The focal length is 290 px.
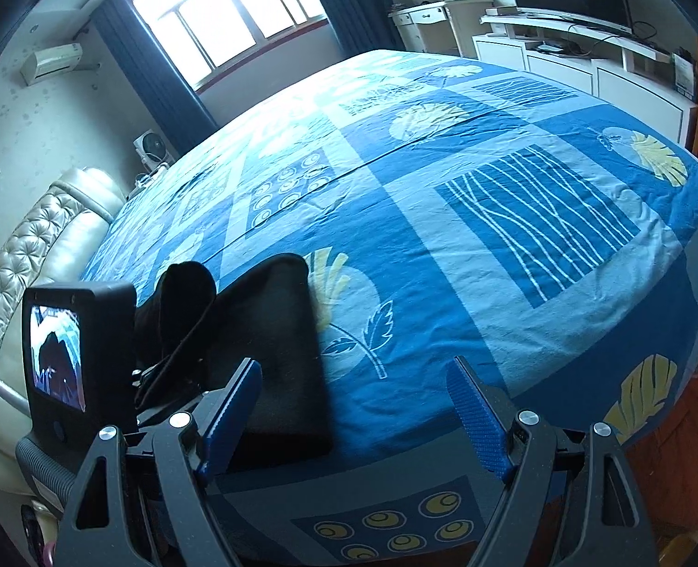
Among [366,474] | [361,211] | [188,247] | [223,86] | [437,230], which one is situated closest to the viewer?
[366,474]

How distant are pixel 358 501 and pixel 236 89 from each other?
3281 millimetres

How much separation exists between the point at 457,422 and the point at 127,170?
2894mm

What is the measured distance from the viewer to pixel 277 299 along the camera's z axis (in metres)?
0.212

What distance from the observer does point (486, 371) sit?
0.493ft

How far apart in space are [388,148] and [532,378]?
0.328 m

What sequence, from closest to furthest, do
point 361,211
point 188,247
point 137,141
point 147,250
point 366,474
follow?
1. point 366,474
2. point 361,211
3. point 188,247
4. point 147,250
5. point 137,141

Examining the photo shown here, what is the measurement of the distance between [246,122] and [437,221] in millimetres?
1111

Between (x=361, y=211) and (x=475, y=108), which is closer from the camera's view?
(x=361, y=211)

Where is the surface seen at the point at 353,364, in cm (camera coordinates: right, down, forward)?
(0.3, 5.6, 19.1)

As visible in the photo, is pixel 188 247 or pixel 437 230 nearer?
pixel 437 230

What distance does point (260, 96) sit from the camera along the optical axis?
2.419 metres

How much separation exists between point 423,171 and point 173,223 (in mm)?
587

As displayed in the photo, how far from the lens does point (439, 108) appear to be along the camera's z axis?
38.0cm

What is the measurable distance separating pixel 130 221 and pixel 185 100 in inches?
78.44

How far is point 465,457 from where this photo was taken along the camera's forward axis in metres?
0.139

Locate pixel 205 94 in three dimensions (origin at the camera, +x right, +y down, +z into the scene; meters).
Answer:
(-1.529, -2.002, 2.226)

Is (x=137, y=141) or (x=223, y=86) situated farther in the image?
(x=223, y=86)

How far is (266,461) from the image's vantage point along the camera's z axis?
0.511ft

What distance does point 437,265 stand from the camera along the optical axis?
0.211 metres

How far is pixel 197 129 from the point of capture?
234.9 centimetres

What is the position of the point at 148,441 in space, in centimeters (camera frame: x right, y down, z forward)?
(-6.3, 4.9, 6.2)

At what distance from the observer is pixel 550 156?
22.7cm
